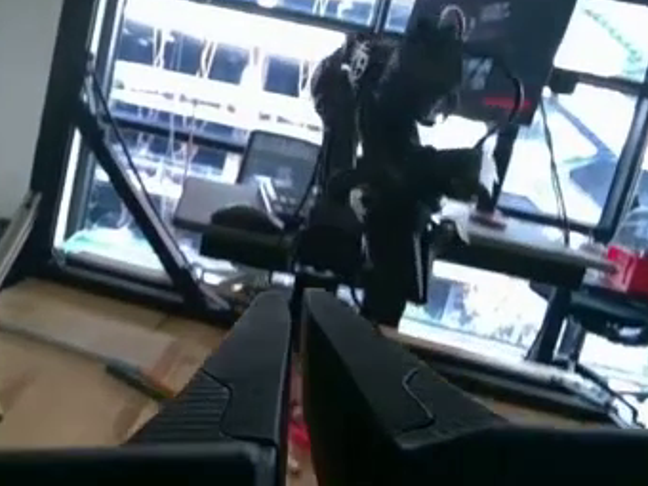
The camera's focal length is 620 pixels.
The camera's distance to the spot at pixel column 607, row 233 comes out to 11 ft.
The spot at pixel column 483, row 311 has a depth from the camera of 10 ft.
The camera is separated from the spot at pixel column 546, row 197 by 11 ft.
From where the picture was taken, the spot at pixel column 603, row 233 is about 11 ft away.
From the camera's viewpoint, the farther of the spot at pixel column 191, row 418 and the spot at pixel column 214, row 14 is the spot at pixel column 214, row 14.
